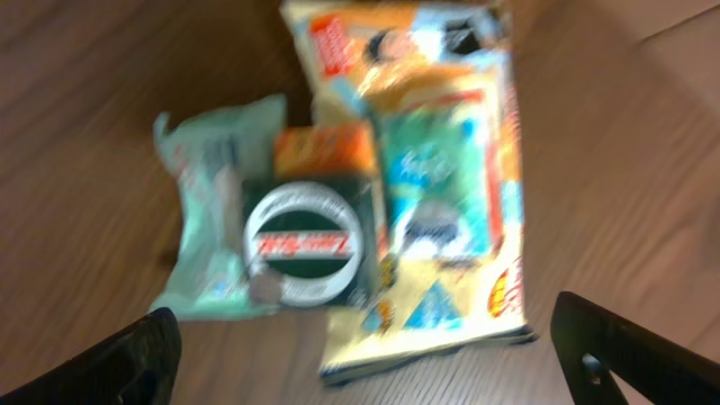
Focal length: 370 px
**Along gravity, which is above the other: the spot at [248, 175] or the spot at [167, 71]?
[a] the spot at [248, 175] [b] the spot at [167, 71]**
a

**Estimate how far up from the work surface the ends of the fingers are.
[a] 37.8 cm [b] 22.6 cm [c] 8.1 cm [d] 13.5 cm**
d

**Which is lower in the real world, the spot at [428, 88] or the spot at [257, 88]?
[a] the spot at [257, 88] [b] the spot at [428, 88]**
a

